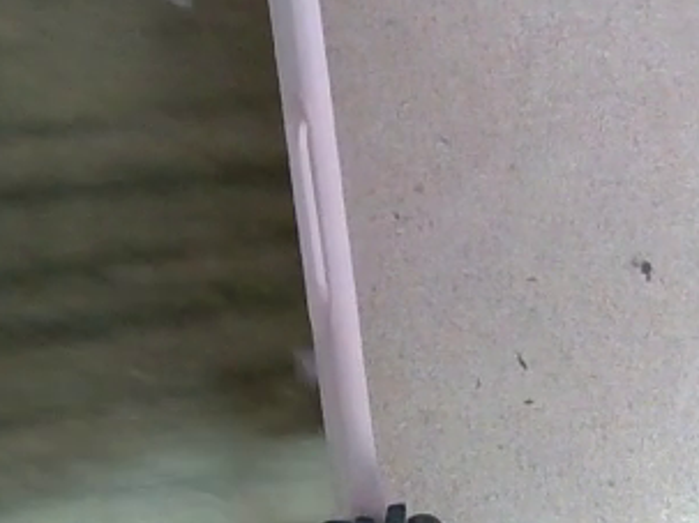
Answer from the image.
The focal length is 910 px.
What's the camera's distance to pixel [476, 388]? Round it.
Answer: approximately 0.14 m
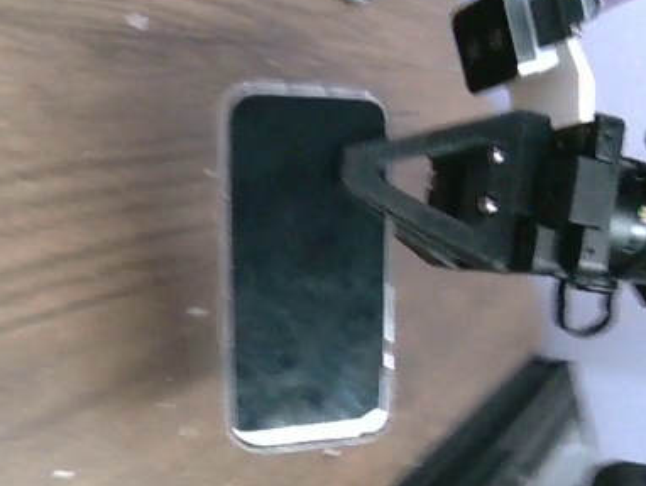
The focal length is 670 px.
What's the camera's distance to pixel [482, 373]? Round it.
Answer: approximately 0.59 m
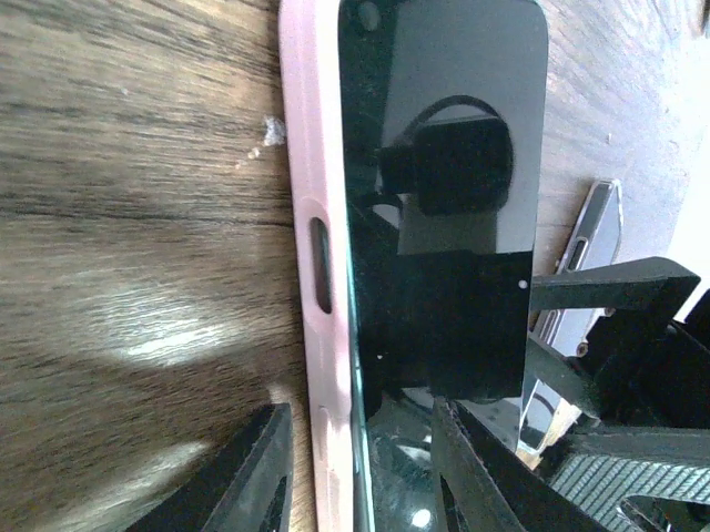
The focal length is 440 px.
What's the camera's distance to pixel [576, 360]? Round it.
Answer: approximately 0.18 m
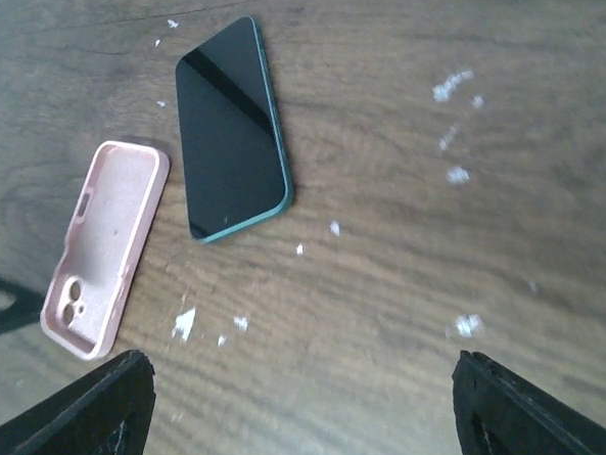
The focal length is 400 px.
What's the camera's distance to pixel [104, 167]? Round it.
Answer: approximately 0.31 m
